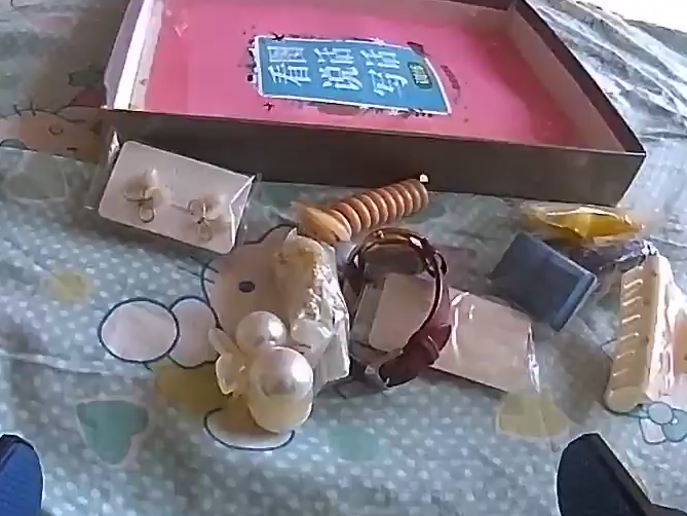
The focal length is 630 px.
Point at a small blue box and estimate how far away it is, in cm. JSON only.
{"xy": [543, 278], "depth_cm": 27.8}
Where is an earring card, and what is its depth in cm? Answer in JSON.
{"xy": [175, 201], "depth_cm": 28.4}
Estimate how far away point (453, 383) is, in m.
0.262
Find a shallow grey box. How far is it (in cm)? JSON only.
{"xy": [380, 156], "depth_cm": 31.0}
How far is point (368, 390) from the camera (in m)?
0.257
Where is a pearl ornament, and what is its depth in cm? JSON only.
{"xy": [265, 365], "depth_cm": 23.0}
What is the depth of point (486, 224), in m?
0.326
